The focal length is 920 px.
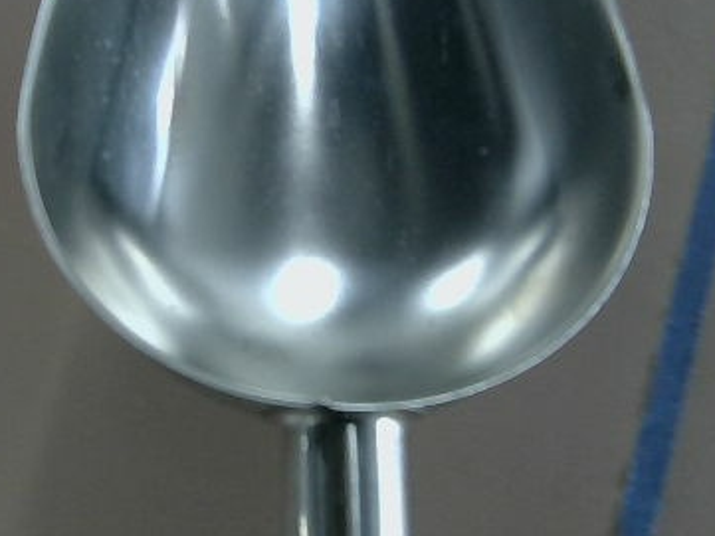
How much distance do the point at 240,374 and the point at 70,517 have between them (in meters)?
0.188

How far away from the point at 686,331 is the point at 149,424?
17.0cm

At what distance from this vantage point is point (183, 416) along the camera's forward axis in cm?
29.7

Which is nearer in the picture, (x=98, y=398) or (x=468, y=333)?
(x=468, y=333)

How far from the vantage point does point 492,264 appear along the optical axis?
0.147 meters

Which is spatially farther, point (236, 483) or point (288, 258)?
point (236, 483)

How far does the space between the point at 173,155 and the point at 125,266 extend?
20mm

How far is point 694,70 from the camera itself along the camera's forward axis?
0.302 meters

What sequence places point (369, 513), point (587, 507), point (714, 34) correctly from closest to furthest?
point (369, 513) < point (587, 507) < point (714, 34)

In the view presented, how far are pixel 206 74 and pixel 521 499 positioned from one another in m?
0.182

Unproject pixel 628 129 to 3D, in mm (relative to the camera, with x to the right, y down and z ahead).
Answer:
(43, -22, 152)

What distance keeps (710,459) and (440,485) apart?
78 mm

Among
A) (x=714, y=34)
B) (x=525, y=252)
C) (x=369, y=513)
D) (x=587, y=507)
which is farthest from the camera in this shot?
(x=714, y=34)

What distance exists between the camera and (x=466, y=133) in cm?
15.1

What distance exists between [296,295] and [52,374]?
0.620ft

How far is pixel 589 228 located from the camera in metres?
0.148

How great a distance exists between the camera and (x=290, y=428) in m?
0.135

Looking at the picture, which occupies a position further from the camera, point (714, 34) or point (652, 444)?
point (714, 34)

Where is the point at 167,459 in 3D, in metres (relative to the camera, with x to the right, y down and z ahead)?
(-0.062, 0.063, 0.295)

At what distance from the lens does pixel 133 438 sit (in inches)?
11.69

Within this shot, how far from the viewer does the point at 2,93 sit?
0.323m

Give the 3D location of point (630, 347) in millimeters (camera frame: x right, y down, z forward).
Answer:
(82, 24, 288)

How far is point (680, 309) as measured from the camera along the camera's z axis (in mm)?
289
